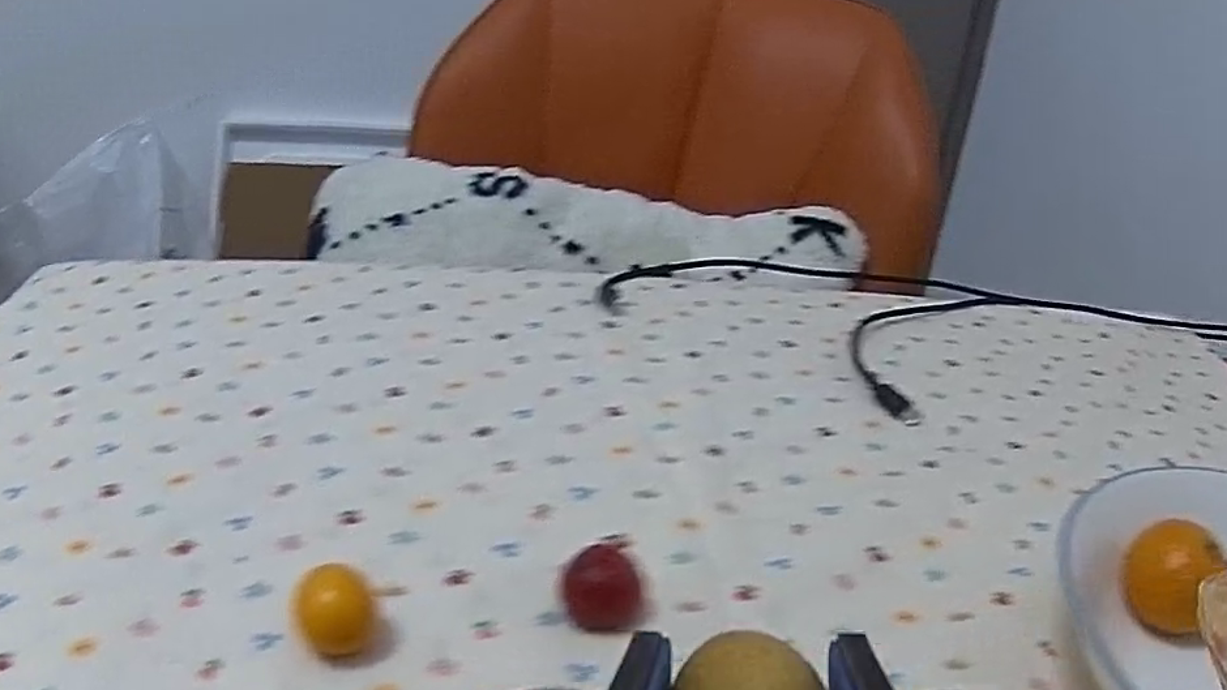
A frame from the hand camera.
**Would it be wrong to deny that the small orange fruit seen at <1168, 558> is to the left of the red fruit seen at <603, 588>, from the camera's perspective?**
no

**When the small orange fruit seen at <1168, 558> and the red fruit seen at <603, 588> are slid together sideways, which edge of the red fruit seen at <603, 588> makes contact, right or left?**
right

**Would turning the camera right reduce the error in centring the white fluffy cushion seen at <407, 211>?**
no

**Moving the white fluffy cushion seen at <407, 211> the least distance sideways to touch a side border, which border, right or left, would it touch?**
left

